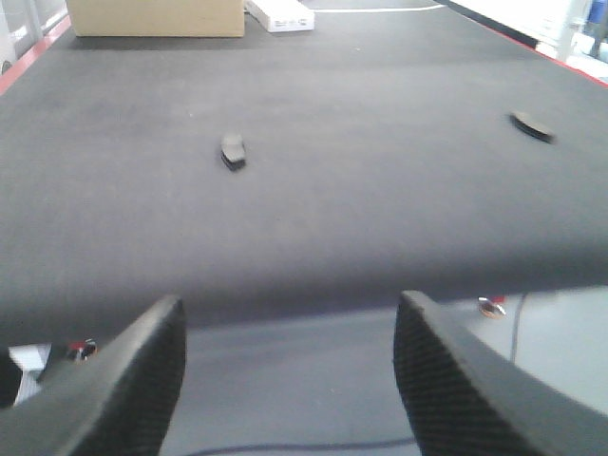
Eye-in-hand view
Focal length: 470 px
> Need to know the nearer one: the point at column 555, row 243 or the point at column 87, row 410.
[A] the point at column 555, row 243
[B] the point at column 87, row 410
[B] the point at column 87, row 410
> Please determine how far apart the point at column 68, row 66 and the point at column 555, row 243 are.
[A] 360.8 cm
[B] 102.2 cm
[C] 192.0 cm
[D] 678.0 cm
[B] 102.2 cm
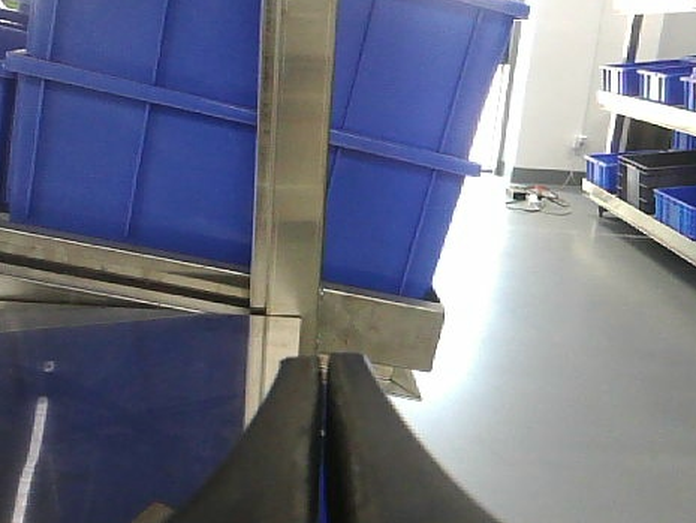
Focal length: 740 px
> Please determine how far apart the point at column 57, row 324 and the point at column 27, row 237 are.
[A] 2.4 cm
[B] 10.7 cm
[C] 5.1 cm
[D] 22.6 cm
[B] 10.7 cm
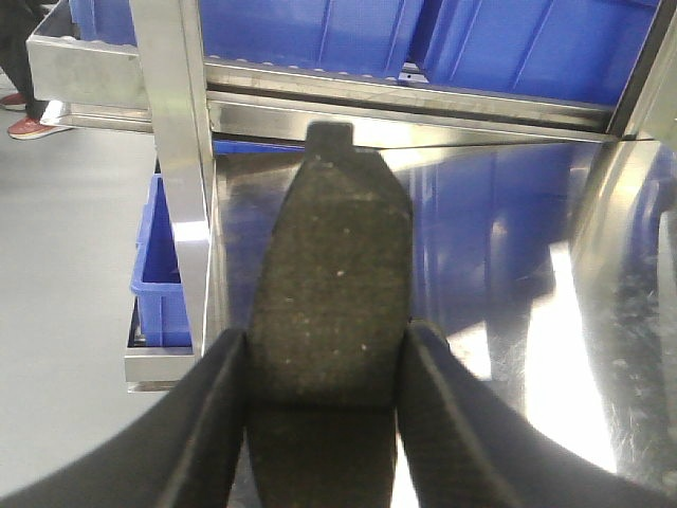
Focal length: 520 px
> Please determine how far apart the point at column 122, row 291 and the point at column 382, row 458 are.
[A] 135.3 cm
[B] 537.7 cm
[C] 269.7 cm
[A] 135.3 cm
